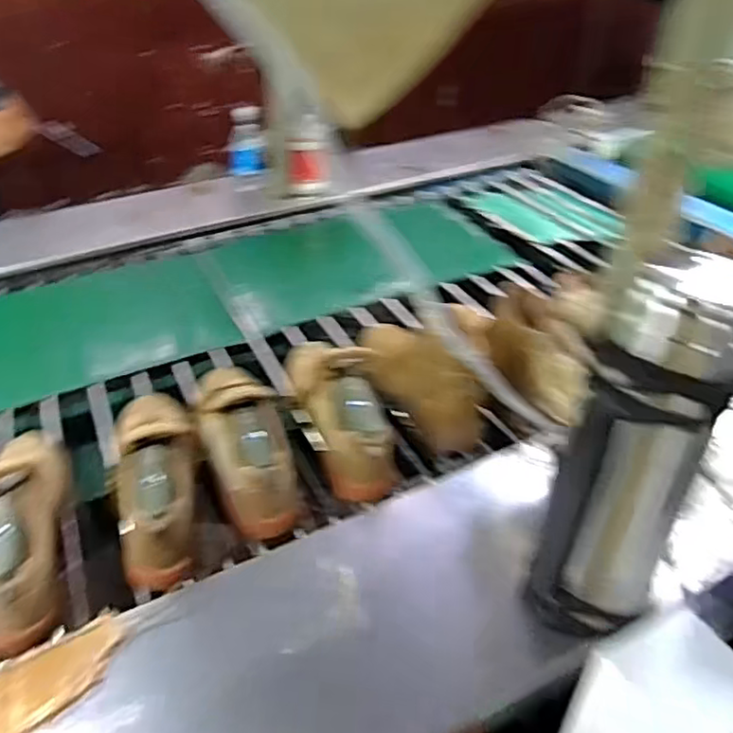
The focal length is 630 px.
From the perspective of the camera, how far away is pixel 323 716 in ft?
2.177

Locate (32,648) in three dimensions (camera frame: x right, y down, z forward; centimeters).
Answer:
(-35.1, 28.6, 67.4)

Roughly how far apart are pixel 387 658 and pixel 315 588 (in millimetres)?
104

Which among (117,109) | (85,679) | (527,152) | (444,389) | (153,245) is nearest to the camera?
(85,679)

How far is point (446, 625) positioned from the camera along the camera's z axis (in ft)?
2.291

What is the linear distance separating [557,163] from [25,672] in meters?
1.666

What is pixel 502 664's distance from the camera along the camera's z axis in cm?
69.4

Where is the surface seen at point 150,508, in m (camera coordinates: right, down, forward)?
(-0.249, 0.154, 0.724)

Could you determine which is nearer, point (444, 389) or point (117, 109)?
point (444, 389)

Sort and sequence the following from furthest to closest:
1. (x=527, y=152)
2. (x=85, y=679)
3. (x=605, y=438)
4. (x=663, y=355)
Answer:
(x=527, y=152) → (x=85, y=679) → (x=605, y=438) → (x=663, y=355)

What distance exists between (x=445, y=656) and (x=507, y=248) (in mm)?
970

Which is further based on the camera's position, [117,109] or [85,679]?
[117,109]

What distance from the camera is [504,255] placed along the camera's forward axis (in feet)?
4.713

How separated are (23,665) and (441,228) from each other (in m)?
1.193

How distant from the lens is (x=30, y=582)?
26.46 inches

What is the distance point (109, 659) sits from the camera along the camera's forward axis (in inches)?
26.52

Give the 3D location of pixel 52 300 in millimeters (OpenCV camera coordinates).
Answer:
(-645, -138, 1208)

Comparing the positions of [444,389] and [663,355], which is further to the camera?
[444,389]

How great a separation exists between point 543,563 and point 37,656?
1.708 ft

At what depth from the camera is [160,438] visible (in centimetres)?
77.4

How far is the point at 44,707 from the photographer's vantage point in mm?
633

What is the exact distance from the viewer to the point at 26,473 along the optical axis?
0.740m

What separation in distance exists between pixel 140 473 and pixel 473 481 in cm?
41.0
